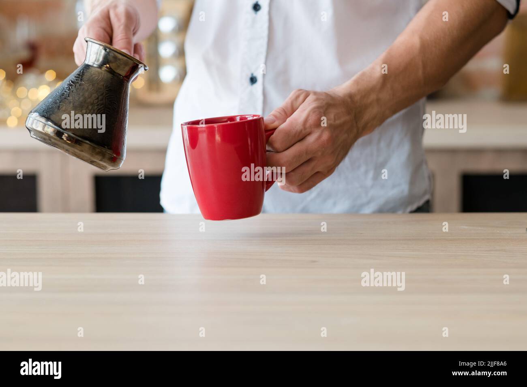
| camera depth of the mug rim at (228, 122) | 95 centimetres |
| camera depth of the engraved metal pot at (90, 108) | 92 centimetres |
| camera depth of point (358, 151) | 129 centimetres |
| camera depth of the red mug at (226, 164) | 97 centimetres |
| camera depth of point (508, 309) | 78 centimetres |
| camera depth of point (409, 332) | 74 centimetres |
